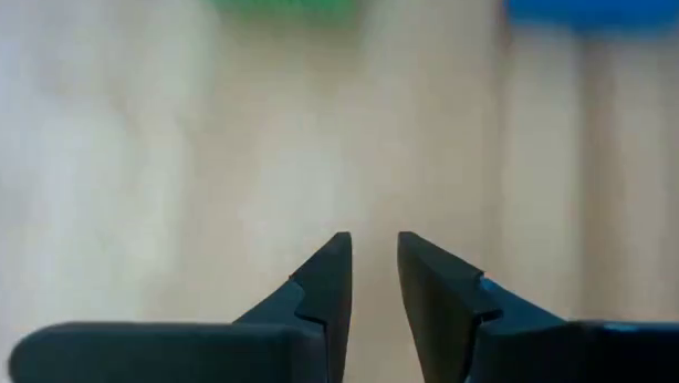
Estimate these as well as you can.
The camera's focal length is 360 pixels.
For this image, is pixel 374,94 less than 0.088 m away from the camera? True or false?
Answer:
false
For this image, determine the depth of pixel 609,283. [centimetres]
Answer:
approximately 19 cm
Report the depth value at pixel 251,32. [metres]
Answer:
approximately 0.23 m
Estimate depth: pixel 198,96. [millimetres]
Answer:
approximately 228 mm
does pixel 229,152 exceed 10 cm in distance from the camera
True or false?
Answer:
true
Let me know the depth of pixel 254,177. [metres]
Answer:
approximately 0.22 m
